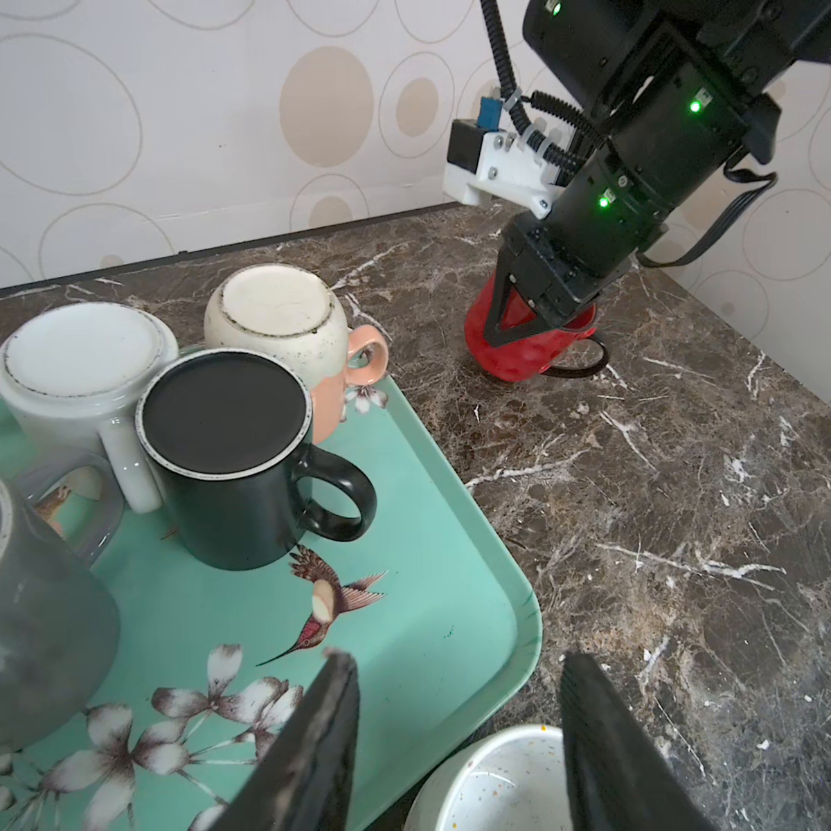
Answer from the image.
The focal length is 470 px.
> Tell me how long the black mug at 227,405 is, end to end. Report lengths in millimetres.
117
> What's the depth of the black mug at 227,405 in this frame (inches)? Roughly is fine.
9
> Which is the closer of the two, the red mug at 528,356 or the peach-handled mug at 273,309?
peach-handled mug
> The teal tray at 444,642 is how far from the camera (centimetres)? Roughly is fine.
29
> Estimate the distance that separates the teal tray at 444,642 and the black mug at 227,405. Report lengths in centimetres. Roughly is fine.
18
